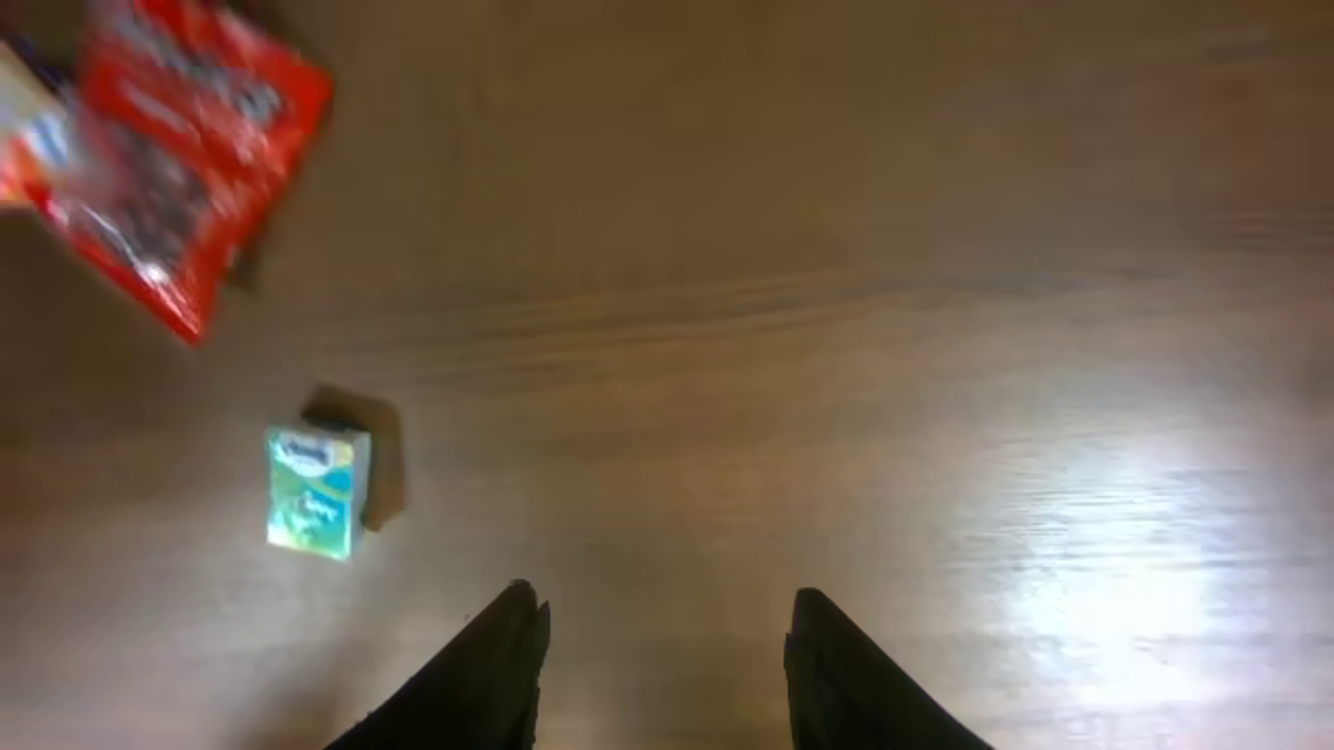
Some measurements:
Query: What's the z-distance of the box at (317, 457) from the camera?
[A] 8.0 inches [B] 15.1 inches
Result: B
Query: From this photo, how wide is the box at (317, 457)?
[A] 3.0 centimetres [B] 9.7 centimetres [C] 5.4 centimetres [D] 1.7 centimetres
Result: C
